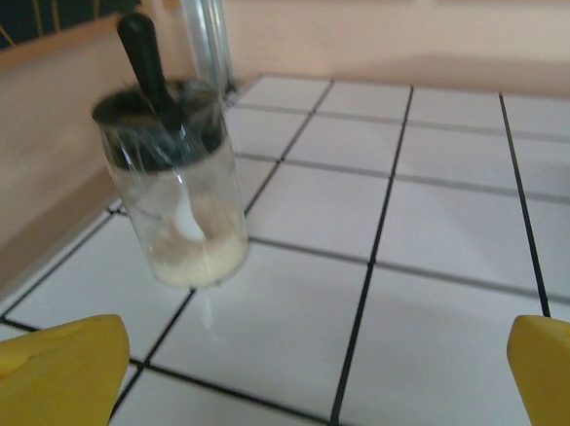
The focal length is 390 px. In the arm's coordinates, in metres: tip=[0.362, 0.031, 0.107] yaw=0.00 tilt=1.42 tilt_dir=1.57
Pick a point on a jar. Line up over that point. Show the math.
Jar: at (175, 192)
Where the gripper would land: below the image
Gap right in the image: about -0.070 m
Gap up in the image: about 0.102 m
Image right, in the arm's axes = (cos(yaw), sin(yaw)) = (cos(0.00), sin(0.00)) = (1.000, 0.000)
Image up, in the arm's axes = (-sin(yaw), cos(yaw)) = (0.000, 1.000)
Move = gap right * image right + gap up * image up = -0.070 * (1.000, 0.000) + 0.102 * (0.000, 1.000) = (-0.070, 0.102) m
New position = tip + move = (0.362, 0.031) + (-0.070, 0.102) = (0.292, 0.133) m
Length of the move = sqrt((-0.070)^2 + 0.102^2) = 0.124 m
Lined up before moving (within 0.02 m)? 0.124 >= 0.02, so no
